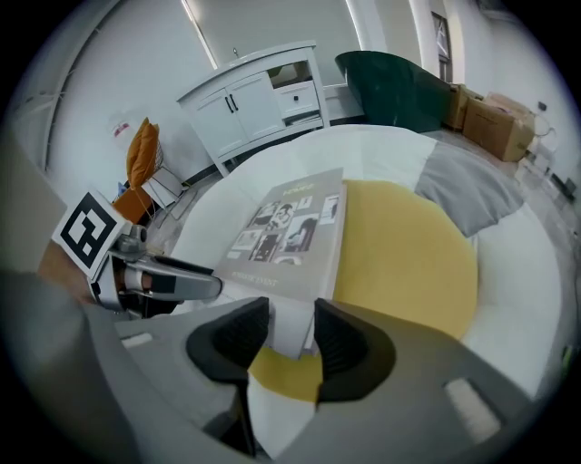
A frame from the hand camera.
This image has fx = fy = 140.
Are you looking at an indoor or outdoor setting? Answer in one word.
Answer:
Indoor
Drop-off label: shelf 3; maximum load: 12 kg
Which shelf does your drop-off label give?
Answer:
The label gives shelf 3.
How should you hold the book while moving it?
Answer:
Grip it firmly by its spine or closed edges so that it doesn't fall open or slip.
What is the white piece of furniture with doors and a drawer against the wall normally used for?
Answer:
It is normally used for storing household things.
Find the depth of the spot at pixel (255, 156). In metres, please. Roughly is fine. Reply in plain English.
Answer:
Looks like 0.45m.
